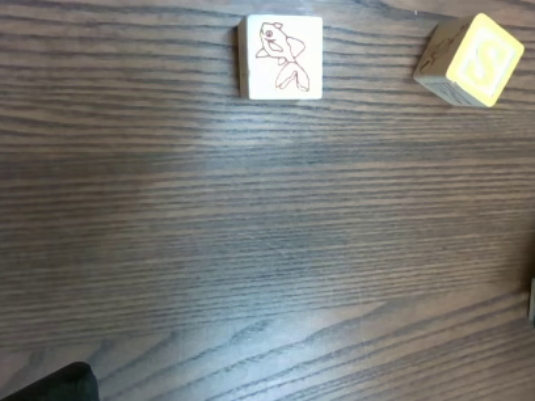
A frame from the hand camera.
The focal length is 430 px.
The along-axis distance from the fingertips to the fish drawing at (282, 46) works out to 0.105 metres.
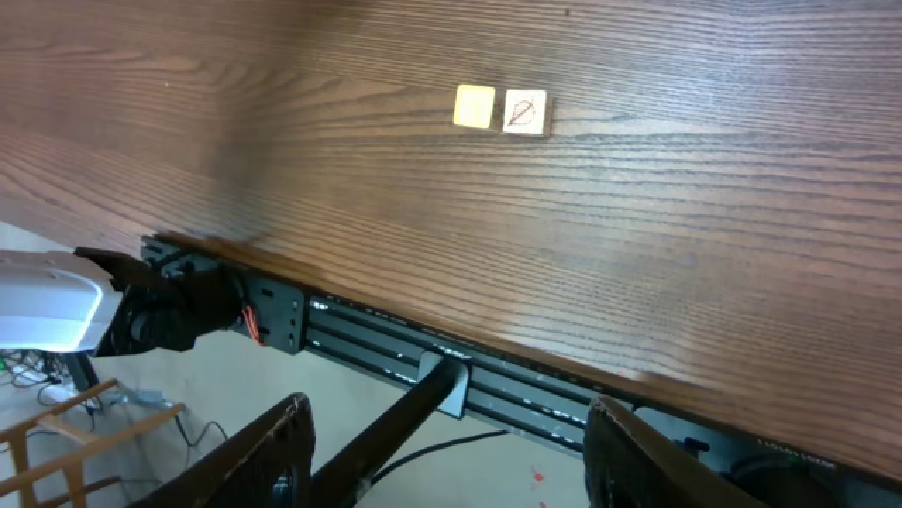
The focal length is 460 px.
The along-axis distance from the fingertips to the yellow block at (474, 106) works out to 0.289 metres.
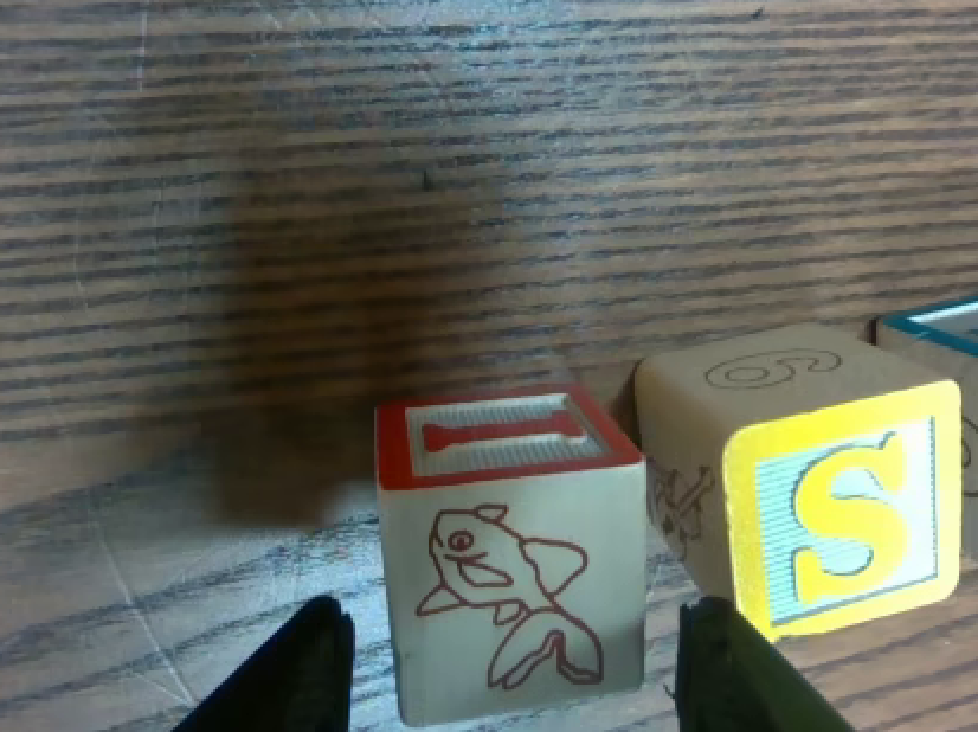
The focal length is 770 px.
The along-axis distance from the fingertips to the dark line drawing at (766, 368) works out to 0.020 metres.
